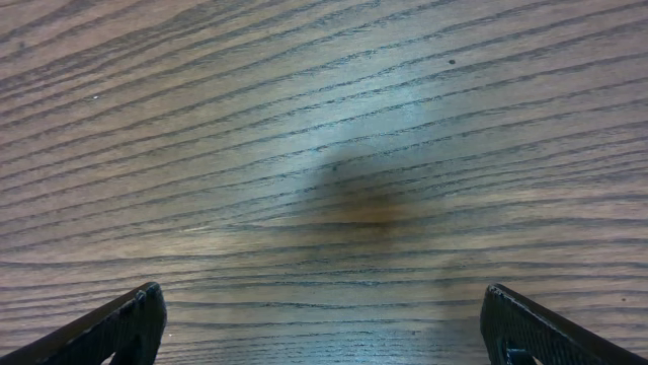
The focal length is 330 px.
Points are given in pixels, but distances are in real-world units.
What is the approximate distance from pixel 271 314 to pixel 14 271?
0.132 m

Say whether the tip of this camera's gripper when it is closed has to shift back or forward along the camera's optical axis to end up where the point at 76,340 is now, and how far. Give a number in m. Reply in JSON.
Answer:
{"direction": "back", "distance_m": 0.032}

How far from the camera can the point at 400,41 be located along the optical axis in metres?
0.139

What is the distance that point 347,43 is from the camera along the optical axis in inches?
5.59

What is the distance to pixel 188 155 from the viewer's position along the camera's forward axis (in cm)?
15.1

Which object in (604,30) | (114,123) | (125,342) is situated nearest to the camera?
(125,342)

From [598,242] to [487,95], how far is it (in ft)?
0.245

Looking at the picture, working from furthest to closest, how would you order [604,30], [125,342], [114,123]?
1. [114,123]
2. [604,30]
3. [125,342]

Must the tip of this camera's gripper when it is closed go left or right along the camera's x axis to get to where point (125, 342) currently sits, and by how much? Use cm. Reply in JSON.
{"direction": "left", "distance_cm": 4.6}

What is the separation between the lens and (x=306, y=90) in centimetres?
14.4

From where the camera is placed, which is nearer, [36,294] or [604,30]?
[604,30]

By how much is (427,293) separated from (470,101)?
83 millimetres

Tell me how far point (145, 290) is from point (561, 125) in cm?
16.0

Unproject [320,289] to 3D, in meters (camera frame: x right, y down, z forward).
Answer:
(0.000, 0.048, 0.146)

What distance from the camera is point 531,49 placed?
0.438 feet

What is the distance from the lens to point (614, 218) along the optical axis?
0.131m

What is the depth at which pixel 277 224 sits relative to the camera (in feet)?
0.483

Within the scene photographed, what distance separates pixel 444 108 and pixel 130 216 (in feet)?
0.497

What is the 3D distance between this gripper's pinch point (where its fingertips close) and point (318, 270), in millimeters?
51

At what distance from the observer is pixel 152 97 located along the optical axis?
6.01 inches

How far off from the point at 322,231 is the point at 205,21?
0.109 m

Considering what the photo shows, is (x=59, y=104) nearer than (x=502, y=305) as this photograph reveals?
No

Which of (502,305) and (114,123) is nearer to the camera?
(502,305)

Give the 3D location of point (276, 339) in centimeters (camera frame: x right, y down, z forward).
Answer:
(-2.0, 7.2, 14.8)

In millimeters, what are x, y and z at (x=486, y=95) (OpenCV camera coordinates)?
(69, -35, 136)

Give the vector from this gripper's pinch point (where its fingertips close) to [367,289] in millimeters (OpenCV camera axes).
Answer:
(20, 12, 49)

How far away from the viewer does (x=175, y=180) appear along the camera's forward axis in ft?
0.499
